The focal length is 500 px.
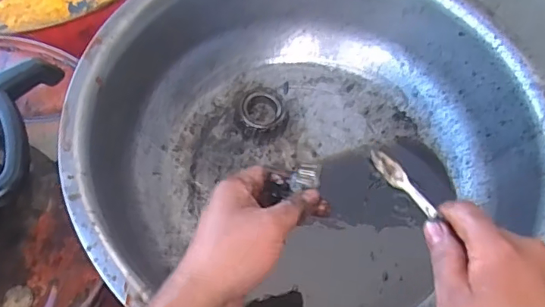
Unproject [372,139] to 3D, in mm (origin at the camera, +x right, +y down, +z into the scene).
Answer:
(136, -20, 689)

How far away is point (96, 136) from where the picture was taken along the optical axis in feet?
1.719

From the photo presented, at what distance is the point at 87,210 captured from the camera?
454mm

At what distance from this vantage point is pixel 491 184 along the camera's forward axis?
0.611 m

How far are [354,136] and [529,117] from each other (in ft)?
0.702

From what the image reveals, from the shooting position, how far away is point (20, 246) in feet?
1.975

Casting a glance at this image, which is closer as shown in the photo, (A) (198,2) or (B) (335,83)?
(A) (198,2)

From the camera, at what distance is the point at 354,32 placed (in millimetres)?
716

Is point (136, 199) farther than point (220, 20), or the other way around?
point (220, 20)

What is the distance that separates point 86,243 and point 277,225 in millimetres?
186

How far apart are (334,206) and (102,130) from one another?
0.297 meters

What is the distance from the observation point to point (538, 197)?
0.518m

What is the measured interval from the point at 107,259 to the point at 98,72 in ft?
0.710

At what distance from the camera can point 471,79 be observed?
25.19 inches

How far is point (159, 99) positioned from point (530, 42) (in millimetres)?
573

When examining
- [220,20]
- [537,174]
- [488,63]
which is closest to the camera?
[537,174]

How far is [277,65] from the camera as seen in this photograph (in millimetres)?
742

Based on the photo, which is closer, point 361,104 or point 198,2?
point 198,2

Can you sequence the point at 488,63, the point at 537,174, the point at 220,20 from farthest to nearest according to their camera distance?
the point at 220,20 → the point at 488,63 → the point at 537,174

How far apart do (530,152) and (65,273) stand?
1.776 ft

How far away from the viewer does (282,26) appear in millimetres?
722

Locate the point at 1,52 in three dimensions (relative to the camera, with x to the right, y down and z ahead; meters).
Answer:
(-0.437, -0.163, 0.798)

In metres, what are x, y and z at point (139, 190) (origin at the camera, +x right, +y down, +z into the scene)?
(-0.157, 0.044, 0.588)
